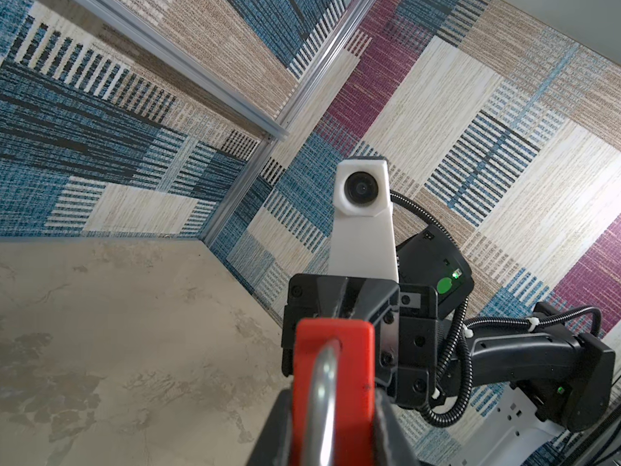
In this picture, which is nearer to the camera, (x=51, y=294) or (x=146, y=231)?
(x=51, y=294)

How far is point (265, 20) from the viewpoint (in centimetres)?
67.0

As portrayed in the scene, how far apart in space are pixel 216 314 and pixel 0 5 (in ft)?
1.837

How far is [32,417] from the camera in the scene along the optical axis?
0.385 m

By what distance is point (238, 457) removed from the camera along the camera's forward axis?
49.8 cm

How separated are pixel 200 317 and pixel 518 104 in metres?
0.833

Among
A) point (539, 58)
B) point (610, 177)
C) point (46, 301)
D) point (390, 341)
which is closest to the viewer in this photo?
point (390, 341)

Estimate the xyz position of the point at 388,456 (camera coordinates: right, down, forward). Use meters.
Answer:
(0.016, 0.042, 0.065)

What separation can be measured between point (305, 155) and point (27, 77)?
580 millimetres

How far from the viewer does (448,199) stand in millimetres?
758

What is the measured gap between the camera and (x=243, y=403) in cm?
58.6

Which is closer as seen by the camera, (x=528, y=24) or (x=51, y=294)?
(x=51, y=294)

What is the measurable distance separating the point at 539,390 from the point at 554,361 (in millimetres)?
57

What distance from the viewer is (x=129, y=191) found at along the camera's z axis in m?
0.716

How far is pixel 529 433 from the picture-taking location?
391 mm

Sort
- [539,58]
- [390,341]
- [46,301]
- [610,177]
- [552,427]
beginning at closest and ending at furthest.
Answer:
[390,341], [552,427], [46,301], [610,177], [539,58]

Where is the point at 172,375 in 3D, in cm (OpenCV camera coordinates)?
(-21.7, 21.3, 54.0)

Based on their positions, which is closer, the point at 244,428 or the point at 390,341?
the point at 390,341

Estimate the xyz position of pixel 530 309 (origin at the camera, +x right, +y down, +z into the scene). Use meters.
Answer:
(0.501, 0.162, 0.695)

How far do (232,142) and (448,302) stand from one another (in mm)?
718

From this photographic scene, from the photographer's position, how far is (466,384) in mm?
294

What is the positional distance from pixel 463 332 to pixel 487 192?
1.632 ft

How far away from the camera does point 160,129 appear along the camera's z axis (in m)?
0.674
